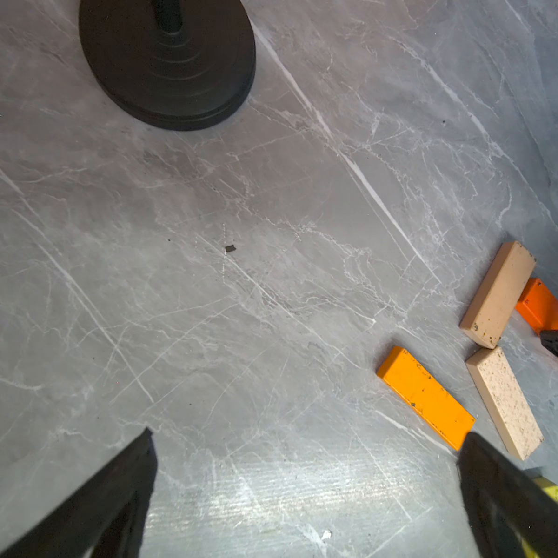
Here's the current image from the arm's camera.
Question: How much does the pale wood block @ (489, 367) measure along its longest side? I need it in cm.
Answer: roughly 9.2 cm

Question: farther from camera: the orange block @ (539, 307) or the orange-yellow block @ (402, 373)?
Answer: the orange block

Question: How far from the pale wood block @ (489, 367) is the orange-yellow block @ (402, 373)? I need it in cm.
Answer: roughly 8.0 cm

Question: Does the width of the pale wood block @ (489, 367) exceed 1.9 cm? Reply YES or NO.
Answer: YES

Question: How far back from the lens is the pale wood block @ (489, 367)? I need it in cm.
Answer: roughly 25.7 cm

